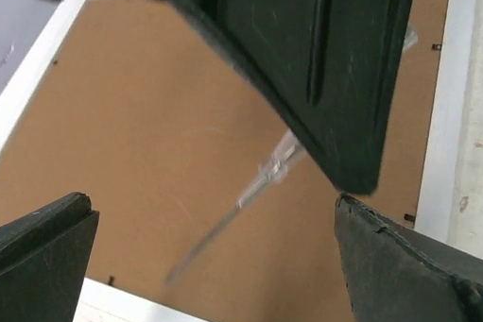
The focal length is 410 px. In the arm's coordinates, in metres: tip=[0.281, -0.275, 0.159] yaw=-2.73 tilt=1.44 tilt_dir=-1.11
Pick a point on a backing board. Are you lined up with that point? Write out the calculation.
Backing board: at (148, 131)
Spot straight below the gripper: (299, 284)
Offset right in the image: about -0.122 m
Offset up in the image: about 0.143 m
Image right, in the arm's axes = (cos(yaw), sin(yaw)) = (cos(-2.73), sin(-2.73)) = (-0.916, -0.400)
Image up, in the arm's axes = (-sin(yaw), cos(yaw)) = (0.400, -0.916)
Move = offset right * image right + offset up * image up = -0.122 * (-0.916, -0.400) + 0.143 * (0.400, -0.916) = (0.169, -0.082) m
Target = tip + move = (0.281, -0.275) + (0.169, -0.082) = (0.450, -0.357) m
Distance to move = sqrt(0.169^2 + (-0.082)^2) = 0.188 m
Lined up (within 0.02 m)? 0.188 >= 0.02, so no
